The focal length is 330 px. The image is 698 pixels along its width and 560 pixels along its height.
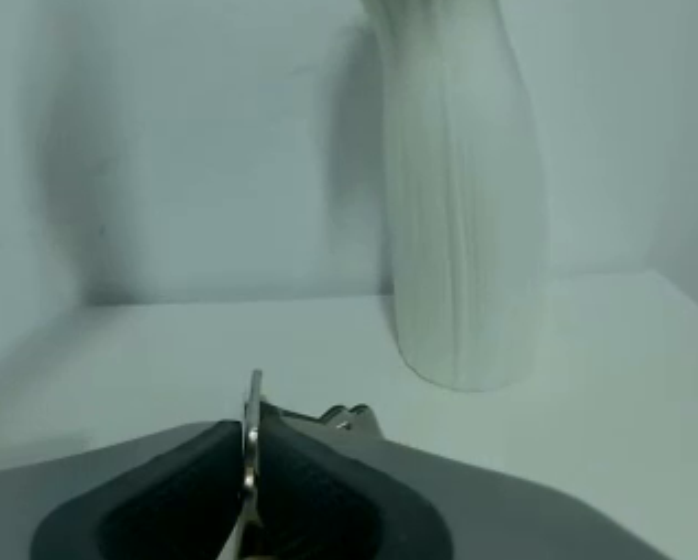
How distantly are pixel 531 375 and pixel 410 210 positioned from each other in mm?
127

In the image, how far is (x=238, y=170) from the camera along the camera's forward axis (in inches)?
11.60

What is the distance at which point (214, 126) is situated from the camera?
0.278m

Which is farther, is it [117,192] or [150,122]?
[117,192]

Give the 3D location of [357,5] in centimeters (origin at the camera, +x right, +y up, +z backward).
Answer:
(1.9, 21.4, -22.0)

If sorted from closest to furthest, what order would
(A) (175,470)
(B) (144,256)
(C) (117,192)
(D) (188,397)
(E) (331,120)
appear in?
(A) (175,470) → (D) (188,397) → (E) (331,120) → (C) (117,192) → (B) (144,256)

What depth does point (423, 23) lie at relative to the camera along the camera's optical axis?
0.413 ft

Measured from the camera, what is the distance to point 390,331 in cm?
27.0

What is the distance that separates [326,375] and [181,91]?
0.291 metres

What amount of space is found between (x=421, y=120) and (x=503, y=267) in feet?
0.268

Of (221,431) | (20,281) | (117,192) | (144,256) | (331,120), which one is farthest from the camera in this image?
(20,281)

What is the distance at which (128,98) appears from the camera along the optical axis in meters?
0.271

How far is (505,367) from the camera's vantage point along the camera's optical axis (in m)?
0.195

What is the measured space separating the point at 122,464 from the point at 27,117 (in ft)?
1.726

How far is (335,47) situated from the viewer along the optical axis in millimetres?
237

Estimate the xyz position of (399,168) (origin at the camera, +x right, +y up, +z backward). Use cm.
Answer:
(2.8, 5.8, -17.3)

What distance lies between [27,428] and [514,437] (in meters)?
0.358

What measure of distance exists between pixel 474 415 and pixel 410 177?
0.134 meters

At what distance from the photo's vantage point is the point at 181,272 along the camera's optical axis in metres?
0.357

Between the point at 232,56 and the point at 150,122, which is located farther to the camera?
the point at 150,122

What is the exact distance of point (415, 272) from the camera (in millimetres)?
196

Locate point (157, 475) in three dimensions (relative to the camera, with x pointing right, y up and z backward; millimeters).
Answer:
(-42, -48, -64)

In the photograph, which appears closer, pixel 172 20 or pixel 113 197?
pixel 172 20
